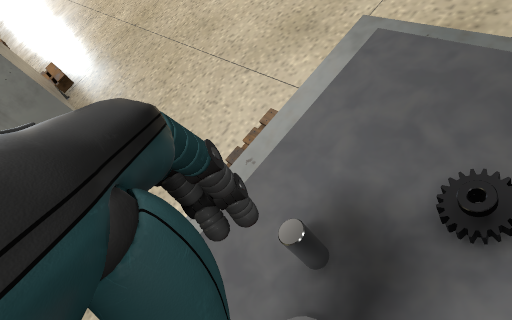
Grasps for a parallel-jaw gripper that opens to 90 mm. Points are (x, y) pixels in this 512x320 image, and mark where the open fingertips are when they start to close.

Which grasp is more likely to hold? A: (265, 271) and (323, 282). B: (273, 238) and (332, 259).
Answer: B

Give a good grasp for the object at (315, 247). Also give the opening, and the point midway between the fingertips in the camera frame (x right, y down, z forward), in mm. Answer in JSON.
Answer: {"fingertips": [[286, 261], [320, 225]], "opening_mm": 52, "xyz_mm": [50, 88, 419]}

